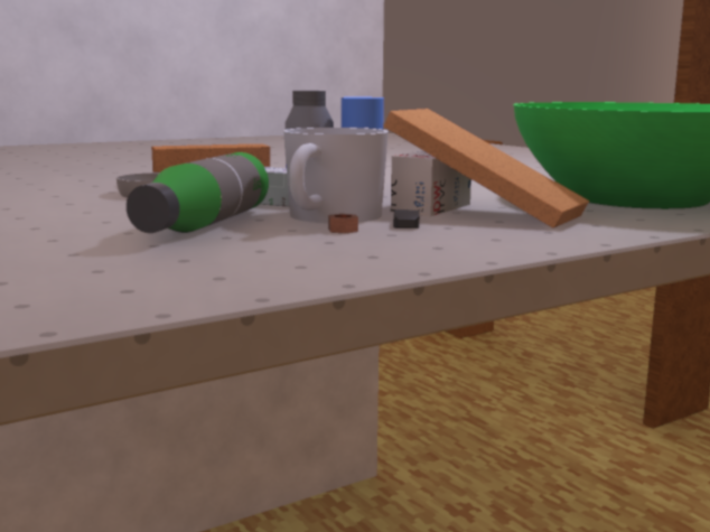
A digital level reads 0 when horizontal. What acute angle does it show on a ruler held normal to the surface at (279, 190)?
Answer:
0°
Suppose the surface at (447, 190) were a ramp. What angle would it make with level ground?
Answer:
90°
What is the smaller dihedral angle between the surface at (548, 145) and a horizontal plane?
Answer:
60°
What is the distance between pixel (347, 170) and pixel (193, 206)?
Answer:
11.5 cm
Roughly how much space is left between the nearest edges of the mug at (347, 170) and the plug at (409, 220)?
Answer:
1.4 cm
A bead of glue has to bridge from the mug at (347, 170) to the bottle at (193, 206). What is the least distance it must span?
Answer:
1.7 cm
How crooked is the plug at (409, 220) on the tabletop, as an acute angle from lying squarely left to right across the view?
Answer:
86°
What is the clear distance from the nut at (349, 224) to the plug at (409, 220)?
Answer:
2.6 cm
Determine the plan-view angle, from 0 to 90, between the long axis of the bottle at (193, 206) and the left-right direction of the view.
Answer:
74°
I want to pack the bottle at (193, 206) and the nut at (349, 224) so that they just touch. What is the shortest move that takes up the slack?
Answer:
6.7 cm
